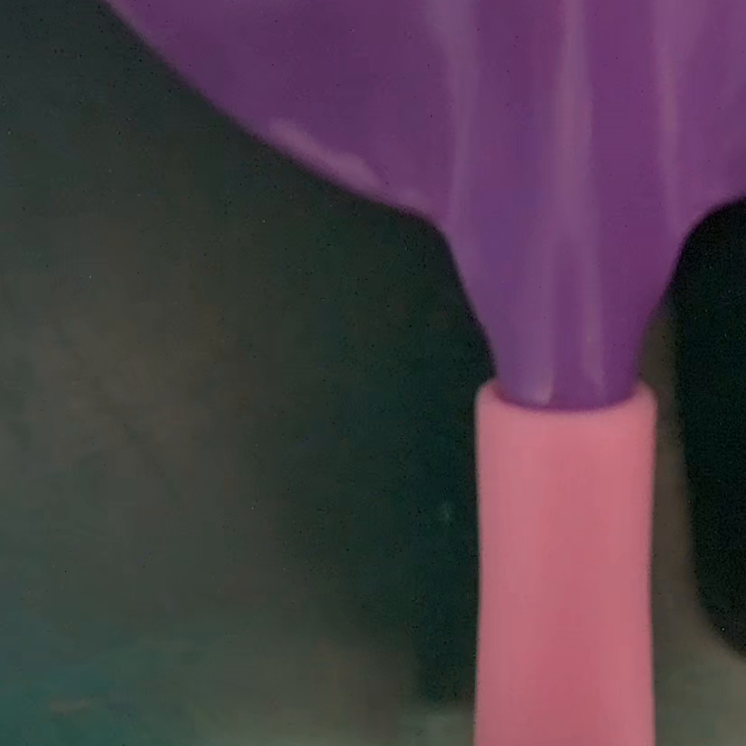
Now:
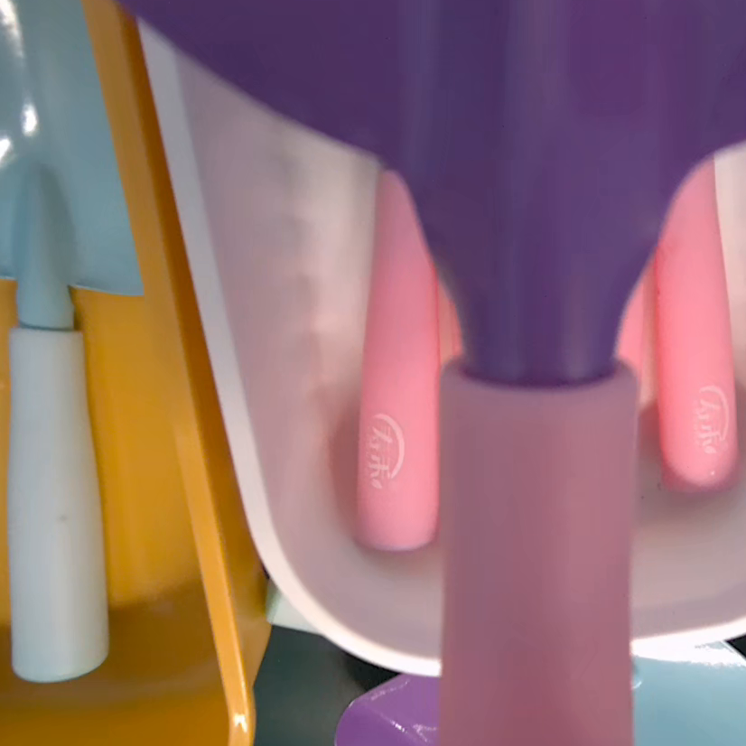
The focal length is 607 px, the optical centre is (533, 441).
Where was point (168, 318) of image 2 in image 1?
out of view
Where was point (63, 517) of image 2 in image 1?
out of view
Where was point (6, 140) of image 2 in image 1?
out of view
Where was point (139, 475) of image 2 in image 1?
out of view
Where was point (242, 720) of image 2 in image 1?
out of view
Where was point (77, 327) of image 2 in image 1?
out of view
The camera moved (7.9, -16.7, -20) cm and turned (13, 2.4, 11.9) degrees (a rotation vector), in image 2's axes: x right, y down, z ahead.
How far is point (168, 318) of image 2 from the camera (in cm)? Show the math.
In image 1: out of view, so can't triangulate
Depth ≈ 13.0 cm
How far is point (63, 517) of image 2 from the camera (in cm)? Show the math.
In image 1: out of view, so can't triangulate
Depth ≈ 18.2 cm
